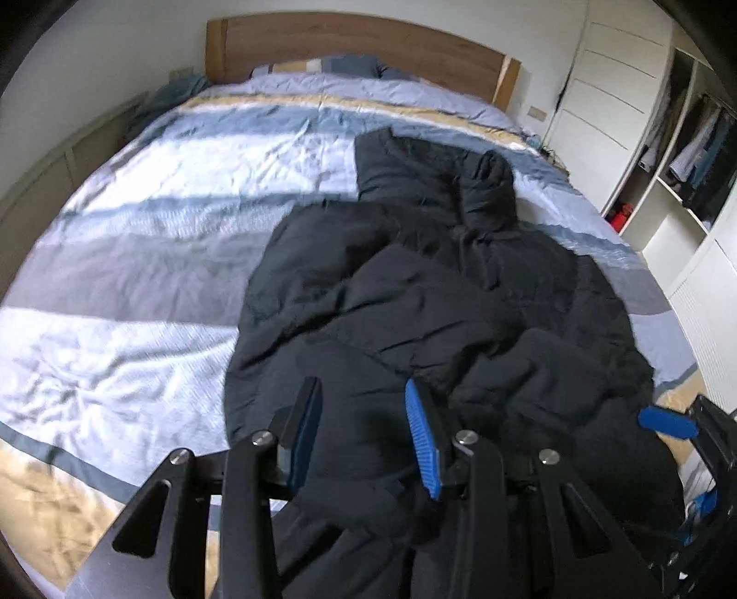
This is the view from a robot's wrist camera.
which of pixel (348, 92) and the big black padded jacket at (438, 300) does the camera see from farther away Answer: pixel (348, 92)
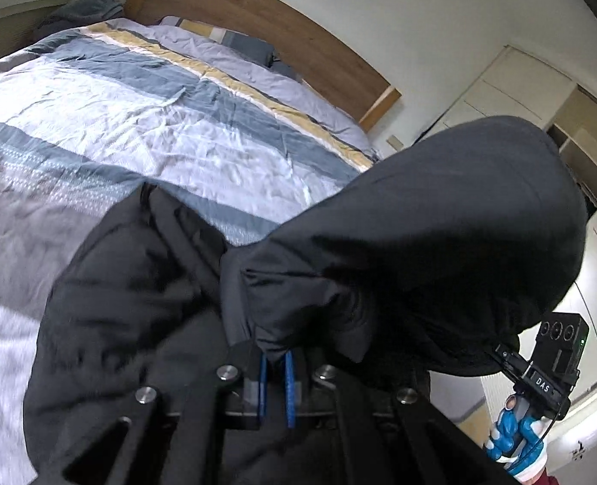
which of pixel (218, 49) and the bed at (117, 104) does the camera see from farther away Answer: pixel (218, 49)
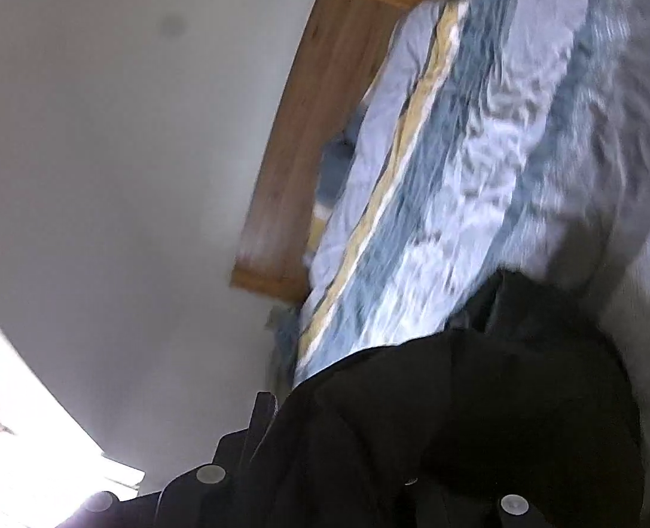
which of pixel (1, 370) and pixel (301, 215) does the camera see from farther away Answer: pixel (301, 215)
